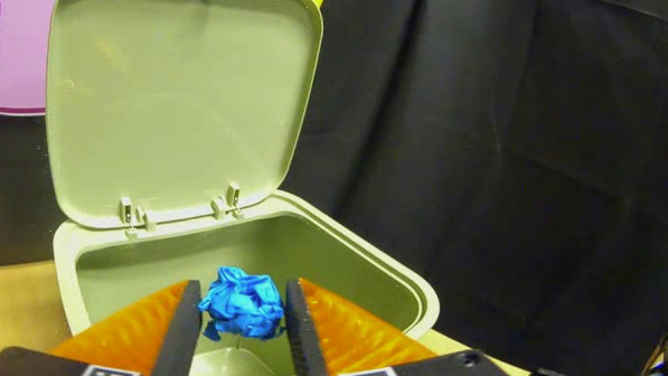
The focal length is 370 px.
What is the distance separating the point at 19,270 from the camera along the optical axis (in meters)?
0.389

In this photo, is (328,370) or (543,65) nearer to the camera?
(328,370)

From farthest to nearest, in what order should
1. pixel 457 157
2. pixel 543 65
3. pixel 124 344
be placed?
1. pixel 457 157
2. pixel 543 65
3. pixel 124 344

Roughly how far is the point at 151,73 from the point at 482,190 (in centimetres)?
66.5

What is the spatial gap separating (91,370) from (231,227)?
239 millimetres

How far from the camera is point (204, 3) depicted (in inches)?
6.92

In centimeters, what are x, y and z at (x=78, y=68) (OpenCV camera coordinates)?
(-13.6, -7.0, 14.7)

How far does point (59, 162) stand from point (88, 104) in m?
0.047

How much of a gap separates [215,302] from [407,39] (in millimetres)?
713

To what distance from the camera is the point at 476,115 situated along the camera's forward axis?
2.156 ft

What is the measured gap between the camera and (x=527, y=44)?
0.556 metres

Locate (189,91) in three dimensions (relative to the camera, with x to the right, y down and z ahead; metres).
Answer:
(-0.091, -0.070, 0.207)

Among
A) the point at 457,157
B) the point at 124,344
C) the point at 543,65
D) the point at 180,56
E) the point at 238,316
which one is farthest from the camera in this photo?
the point at 457,157

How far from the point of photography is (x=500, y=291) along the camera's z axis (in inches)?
28.31

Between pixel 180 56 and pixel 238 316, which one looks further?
pixel 180 56

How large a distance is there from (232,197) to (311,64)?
13.8 centimetres

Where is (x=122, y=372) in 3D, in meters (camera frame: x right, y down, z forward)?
(-0.045, 0.055, 0.066)

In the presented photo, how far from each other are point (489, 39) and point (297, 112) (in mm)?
520

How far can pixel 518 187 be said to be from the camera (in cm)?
65.5

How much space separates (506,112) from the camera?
0.625 m

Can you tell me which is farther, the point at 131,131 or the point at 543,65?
the point at 543,65

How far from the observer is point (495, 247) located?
0.707m

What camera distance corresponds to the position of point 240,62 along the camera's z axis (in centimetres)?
22.1
